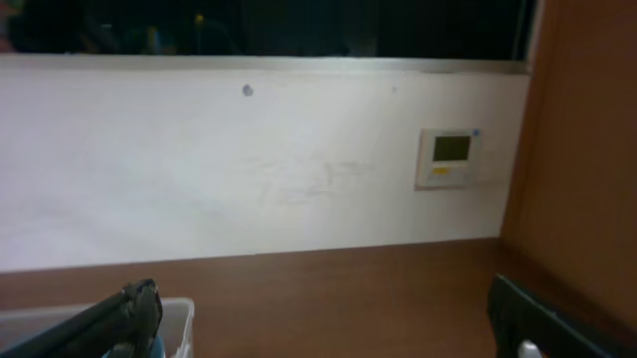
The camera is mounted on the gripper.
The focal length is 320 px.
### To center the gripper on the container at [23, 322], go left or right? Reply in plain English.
The answer is left.

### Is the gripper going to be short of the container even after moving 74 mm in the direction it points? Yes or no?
Yes

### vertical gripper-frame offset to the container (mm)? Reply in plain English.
222 mm down in the wrist view.

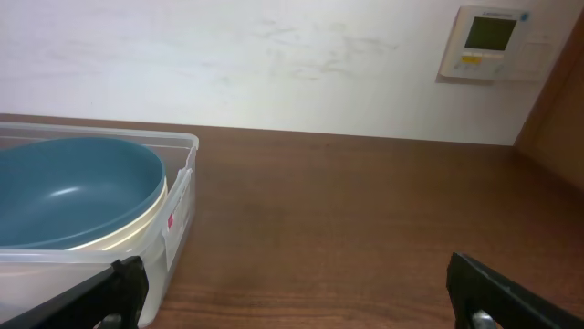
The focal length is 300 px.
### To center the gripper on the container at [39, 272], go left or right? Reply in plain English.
The answer is left.

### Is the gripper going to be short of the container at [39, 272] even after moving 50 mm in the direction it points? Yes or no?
Yes

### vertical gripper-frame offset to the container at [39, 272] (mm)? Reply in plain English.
74 mm down in the wrist view.

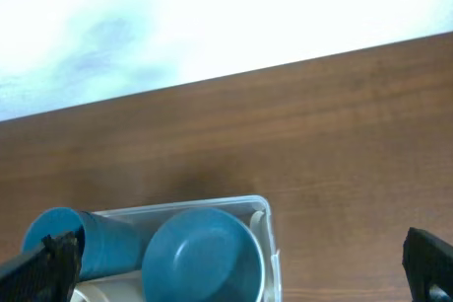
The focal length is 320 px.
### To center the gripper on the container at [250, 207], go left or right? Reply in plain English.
The answer is right.

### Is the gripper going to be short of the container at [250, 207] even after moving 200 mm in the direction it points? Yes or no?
Yes

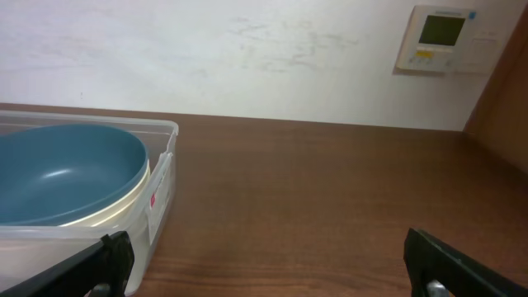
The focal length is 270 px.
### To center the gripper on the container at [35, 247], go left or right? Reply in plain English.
The answer is left.

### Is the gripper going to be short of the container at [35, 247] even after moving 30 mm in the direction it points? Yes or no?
Yes

